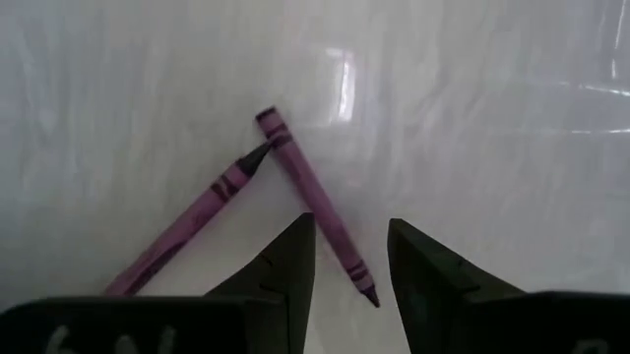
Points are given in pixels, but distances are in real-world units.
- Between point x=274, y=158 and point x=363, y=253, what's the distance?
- ~0.054 m
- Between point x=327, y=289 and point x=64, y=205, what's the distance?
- ~0.098 m
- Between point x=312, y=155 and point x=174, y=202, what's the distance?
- ~0.051 m
